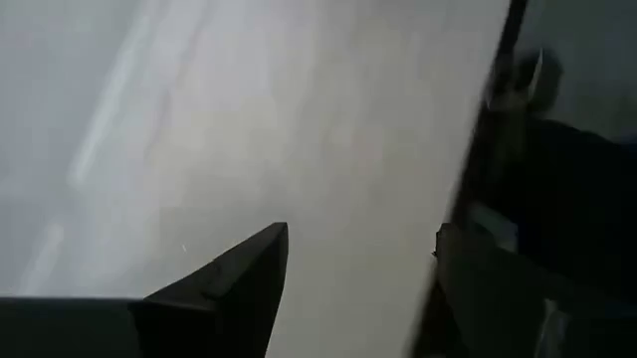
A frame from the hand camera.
Is the spot at pixel (348, 261) nearer than 30 cm to the camera or not? True or false?
True
Which sits in front relative to the camera, the spot at pixel (63, 84) or the spot at pixel (482, 30)?
The spot at pixel (63, 84)
The spot at pixel (14, 127) is how far from the camera?
Roughly 18.4 cm
How far apart are the spot at pixel (482, 30) and the spot at pixel (348, 261) in real space, point to point?
Roughly 23.7 cm
